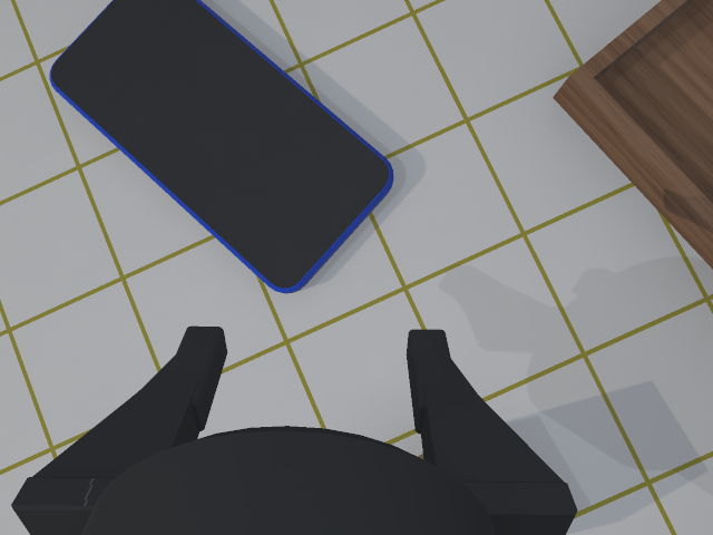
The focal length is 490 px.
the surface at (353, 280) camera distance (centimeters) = 21.4
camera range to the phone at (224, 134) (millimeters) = 215
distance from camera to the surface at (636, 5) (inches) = 8.6
